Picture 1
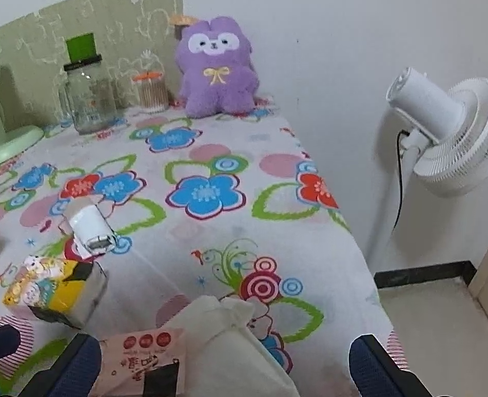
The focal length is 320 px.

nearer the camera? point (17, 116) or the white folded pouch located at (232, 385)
white folded pouch located at (232, 385)

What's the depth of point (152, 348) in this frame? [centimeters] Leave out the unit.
14.8

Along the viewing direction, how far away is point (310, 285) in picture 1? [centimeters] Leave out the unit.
21.5

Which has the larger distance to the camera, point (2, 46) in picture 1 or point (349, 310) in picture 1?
point (2, 46) in picture 1

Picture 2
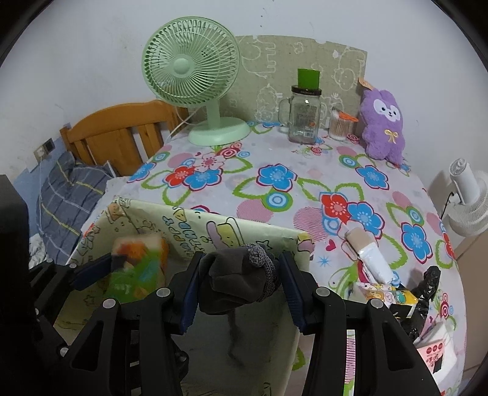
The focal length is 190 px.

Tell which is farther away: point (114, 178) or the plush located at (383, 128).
point (114, 178)

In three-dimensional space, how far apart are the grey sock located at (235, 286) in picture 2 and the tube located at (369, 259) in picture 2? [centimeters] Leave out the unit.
19.8

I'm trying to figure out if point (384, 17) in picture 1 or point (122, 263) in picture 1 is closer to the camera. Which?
point (122, 263) in picture 1

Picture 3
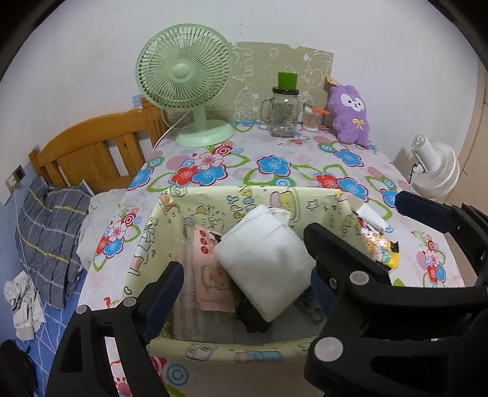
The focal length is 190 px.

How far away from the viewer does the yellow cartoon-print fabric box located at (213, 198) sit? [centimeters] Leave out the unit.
19.0

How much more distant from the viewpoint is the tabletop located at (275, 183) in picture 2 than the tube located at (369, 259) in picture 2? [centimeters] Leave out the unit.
13.1

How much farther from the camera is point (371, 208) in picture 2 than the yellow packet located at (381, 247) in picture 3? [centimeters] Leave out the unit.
5.1

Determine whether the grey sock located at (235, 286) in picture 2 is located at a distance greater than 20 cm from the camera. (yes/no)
no

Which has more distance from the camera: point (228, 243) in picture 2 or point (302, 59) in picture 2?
point (302, 59) in picture 2

